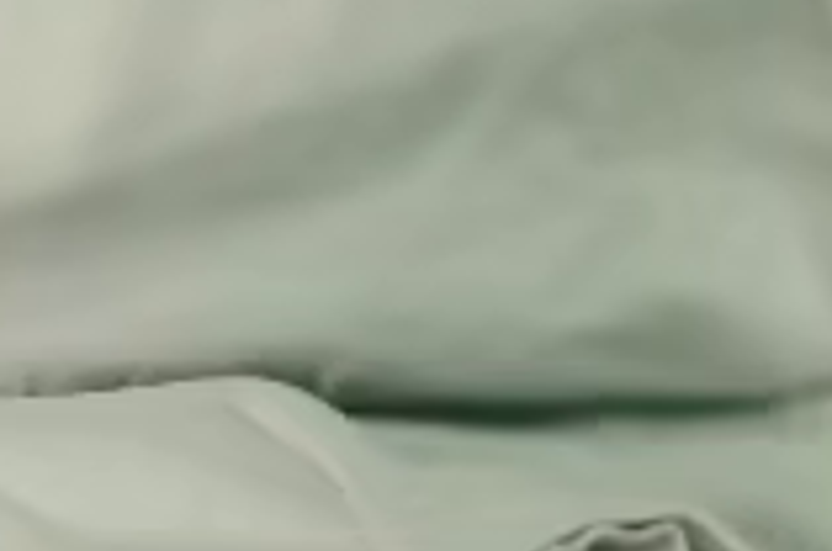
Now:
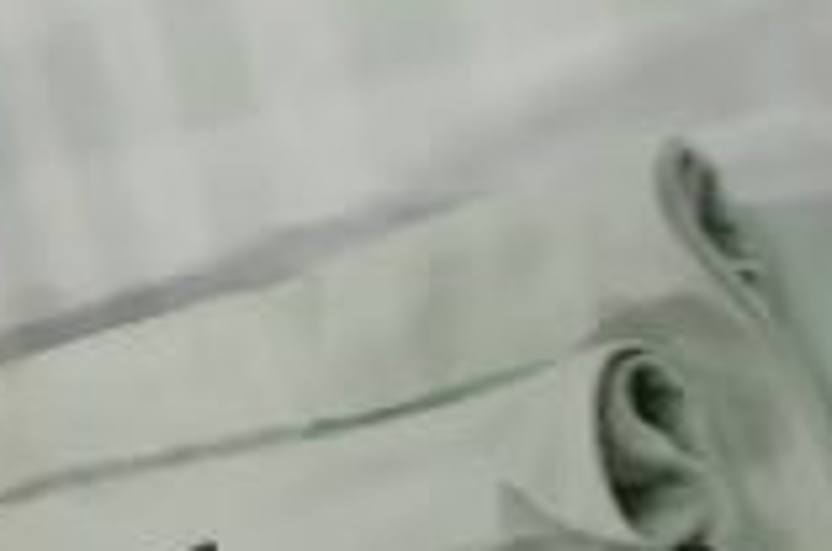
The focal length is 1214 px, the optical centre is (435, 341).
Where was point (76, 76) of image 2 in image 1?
out of view
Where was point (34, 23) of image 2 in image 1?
out of view
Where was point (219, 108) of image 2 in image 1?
out of view
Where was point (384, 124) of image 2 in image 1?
out of view
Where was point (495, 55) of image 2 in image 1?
out of view
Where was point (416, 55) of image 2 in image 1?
out of view
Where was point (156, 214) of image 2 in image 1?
out of view
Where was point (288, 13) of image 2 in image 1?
out of view
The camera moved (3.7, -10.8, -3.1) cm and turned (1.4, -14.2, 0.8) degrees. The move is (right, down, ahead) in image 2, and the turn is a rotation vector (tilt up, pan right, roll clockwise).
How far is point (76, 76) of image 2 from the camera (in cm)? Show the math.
Same point in image 1: out of view, so can't triangulate
Depth by eye: about 37.1 cm
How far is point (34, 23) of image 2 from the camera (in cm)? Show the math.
Same point in image 1: out of view, so can't triangulate
Depth by eye: about 38.1 cm
